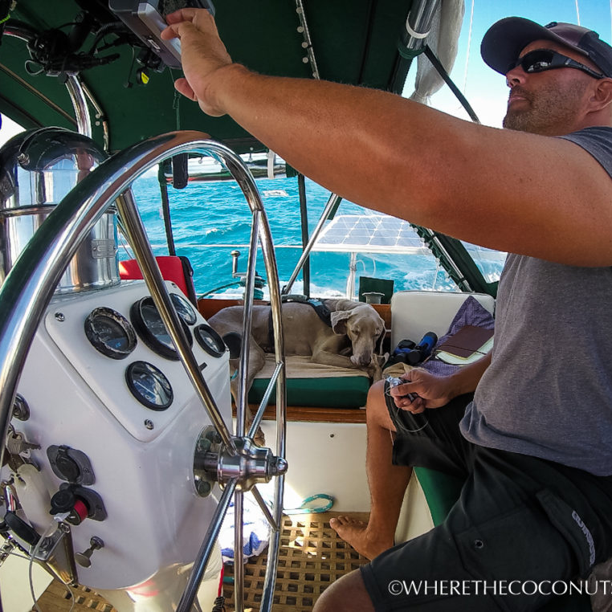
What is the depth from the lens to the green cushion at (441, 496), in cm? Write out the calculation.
Opposite edges: (434, 470), (434, 526)
Physical size parallel to the image plane: about 14.0 cm
Size in the image = 526 - 470 = 56 px
Focal length: about 440 px
Depth = focal length * physical size / size in the image = 440 * 14.0 / 56 = 110.0 cm
